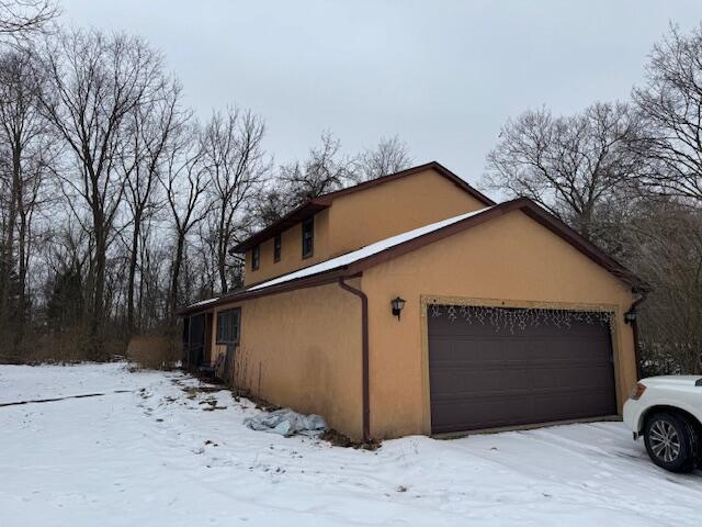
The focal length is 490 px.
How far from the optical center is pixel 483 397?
838cm

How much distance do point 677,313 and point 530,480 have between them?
660 cm

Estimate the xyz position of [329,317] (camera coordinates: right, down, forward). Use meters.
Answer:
(-0.38, 0.95, 8.66)

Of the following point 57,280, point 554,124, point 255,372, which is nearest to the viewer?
point 255,372

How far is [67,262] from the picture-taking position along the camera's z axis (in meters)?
35.1

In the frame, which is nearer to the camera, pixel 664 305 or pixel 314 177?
pixel 664 305

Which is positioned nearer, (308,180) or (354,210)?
(354,210)

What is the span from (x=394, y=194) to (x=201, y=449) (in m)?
9.54

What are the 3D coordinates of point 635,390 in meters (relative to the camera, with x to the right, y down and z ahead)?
(4.00, 1.78, 6.93)

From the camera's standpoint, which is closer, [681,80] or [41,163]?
[681,80]

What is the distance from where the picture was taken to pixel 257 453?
22.1ft

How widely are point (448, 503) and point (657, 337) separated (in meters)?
8.21

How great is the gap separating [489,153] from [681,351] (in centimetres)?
2351

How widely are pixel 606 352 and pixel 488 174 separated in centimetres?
2371

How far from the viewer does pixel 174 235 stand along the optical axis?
33250 millimetres

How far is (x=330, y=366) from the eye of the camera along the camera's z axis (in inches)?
336

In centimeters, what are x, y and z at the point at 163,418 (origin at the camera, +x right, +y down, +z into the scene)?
(-350, 290, 923)

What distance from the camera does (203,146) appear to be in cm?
3231

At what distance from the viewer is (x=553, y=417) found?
902 centimetres

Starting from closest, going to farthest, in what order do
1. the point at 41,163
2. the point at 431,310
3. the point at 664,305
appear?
the point at 431,310
the point at 664,305
the point at 41,163

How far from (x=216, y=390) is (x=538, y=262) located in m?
8.81

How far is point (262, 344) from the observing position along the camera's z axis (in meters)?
12.0

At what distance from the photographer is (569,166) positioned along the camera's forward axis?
2808 centimetres
